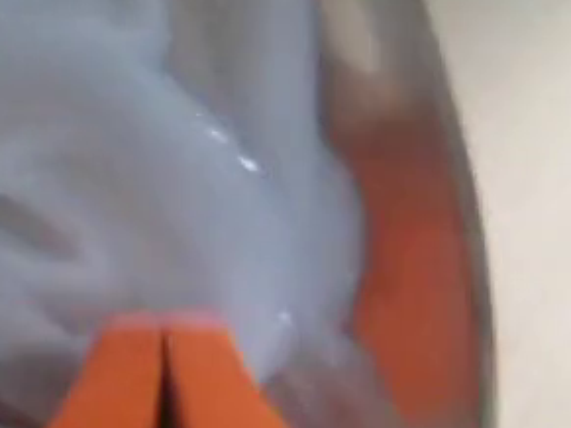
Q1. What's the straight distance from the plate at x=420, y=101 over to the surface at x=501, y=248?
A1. 2.7 centimeters.

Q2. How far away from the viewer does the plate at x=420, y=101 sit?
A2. 13.4 centimeters.

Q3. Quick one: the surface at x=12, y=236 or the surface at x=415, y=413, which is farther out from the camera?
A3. The surface at x=415, y=413.

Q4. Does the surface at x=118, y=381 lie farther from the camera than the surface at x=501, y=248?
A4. No.

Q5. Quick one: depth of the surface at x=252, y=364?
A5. 12.8 centimeters.

